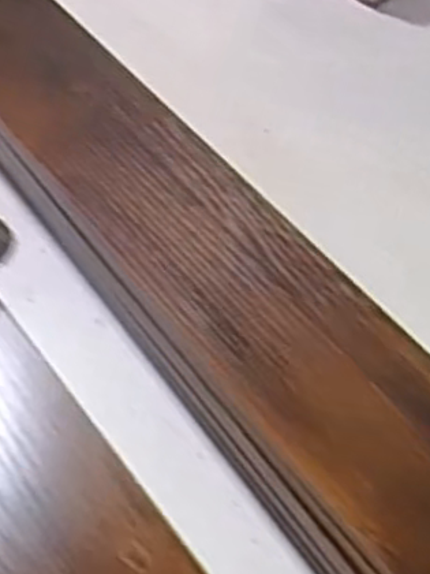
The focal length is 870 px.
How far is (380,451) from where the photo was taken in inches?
17.11

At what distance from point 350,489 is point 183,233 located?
0.17 m

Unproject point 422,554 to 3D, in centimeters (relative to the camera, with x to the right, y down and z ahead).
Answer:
(9.2, 11.9, 40.7)

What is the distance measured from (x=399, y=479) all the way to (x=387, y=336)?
0.08m

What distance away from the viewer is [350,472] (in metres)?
0.43

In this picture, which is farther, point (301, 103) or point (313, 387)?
point (301, 103)

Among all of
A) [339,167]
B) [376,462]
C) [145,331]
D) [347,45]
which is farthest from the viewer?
[347,45]

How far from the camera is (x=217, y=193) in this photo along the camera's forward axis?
1.742 ft

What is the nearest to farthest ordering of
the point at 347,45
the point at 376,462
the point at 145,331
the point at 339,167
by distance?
1. the point at 376,462
2. the point at 145,331
3. the point at 339,167
4. the point at 347,45

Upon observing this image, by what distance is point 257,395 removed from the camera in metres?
0.45

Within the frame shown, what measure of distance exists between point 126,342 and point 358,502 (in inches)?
7.45

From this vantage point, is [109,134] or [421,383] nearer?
[421,383]

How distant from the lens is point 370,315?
486 millimetres

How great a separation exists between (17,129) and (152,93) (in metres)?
0.09

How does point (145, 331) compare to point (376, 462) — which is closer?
point (376, 462)

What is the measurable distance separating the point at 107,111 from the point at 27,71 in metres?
0.07

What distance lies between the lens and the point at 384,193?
2.100 feet

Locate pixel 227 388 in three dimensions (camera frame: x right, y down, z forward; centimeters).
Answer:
(0.6, 5.2, 45.7)

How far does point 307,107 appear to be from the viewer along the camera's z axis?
0.69 meters

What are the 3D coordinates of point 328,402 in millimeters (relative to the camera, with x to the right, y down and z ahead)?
(56, 57, 448)

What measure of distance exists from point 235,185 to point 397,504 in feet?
0.70

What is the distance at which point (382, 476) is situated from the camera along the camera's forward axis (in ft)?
1.40

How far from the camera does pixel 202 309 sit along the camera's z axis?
482mm
